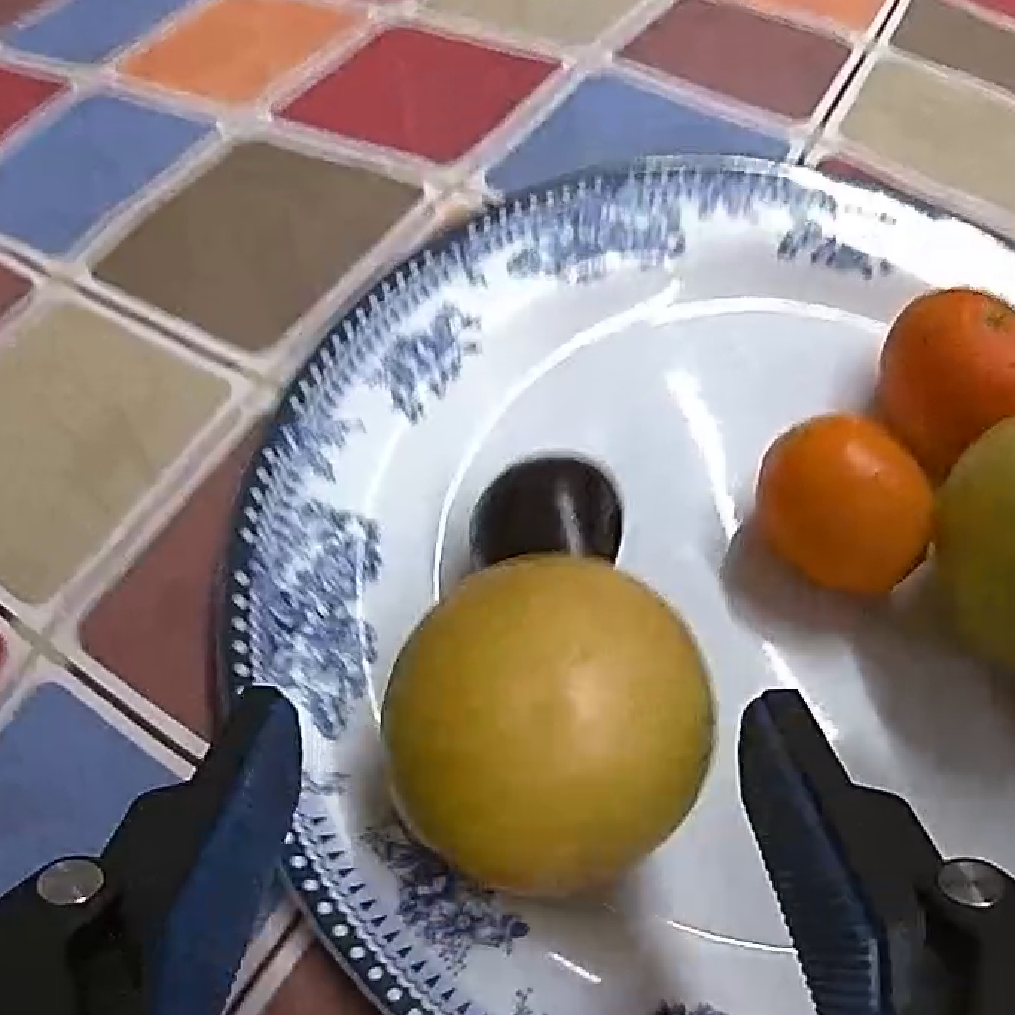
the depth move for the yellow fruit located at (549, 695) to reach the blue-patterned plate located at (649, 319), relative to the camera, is farther
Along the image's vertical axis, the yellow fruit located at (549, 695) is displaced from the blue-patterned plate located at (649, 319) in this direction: down.
